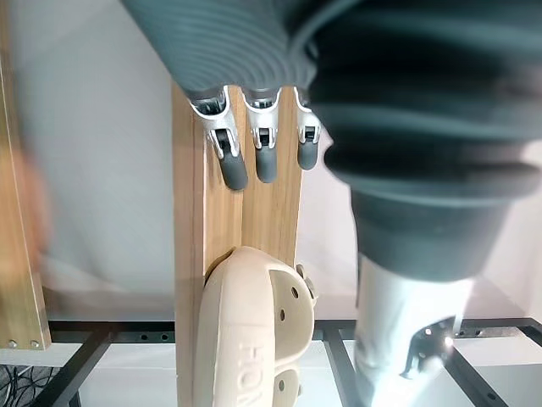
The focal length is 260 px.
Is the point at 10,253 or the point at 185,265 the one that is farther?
the point at 10,253

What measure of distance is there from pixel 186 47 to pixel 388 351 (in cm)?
9.7

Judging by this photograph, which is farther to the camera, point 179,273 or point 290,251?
point 290,251

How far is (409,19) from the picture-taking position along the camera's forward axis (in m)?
0.04

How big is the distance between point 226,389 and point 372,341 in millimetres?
77

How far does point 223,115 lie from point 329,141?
0.898 feet

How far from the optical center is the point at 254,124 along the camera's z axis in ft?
0.47

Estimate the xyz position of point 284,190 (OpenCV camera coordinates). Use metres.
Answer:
(0.006, -0.024, 0.312)

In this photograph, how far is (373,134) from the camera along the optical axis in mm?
55

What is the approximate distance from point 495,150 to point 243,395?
5.15 inches

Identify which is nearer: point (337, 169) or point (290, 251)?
point (337, 169)

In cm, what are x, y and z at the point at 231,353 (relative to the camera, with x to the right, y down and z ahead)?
(-2.1, 6.4, 11.3)

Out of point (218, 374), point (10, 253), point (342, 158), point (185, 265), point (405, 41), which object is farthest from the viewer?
point (10, 253)

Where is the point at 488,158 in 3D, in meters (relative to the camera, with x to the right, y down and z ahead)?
(0.038, -0.009, 0.046)

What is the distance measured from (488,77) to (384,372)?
8.1cm

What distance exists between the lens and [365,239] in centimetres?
6.5

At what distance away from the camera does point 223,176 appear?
151mm

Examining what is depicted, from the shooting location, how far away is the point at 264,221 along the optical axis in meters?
0.32

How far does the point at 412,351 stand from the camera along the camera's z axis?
7.2 cm

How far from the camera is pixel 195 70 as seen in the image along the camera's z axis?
0.07 metres

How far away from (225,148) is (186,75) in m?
0.05

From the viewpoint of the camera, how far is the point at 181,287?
143mm

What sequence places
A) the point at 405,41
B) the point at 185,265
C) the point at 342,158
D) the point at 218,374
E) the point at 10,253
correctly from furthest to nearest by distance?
1. the point at 10,253
2. the point at 185,265
3. the point at 218,374
4. the point at 342,158
5. the point at 405,41
